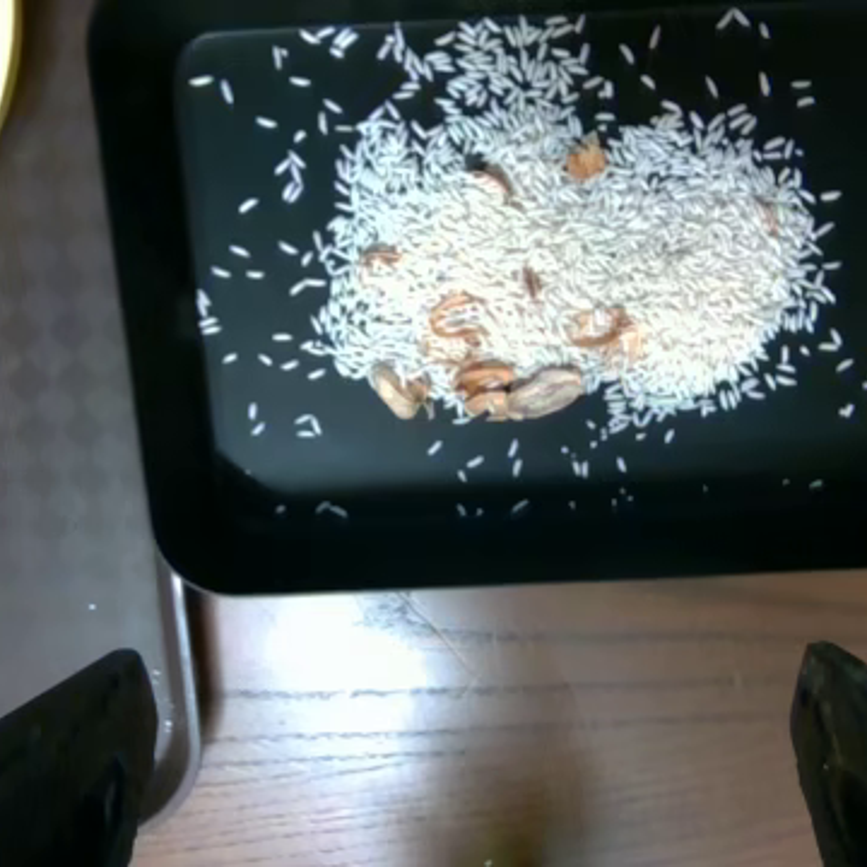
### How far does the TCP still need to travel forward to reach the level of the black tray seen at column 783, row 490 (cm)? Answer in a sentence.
The gripper's remaining advance to be level with the black tray is 17.7 cm.

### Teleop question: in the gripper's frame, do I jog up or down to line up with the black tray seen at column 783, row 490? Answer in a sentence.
To aim directly at the black tray seen at column 783, row 490, the end effector must shift, in its own frame, down.

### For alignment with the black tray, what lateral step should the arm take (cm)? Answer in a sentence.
I need to move sideways to line up with the black tray, and the move is 11.7 cm to the right.

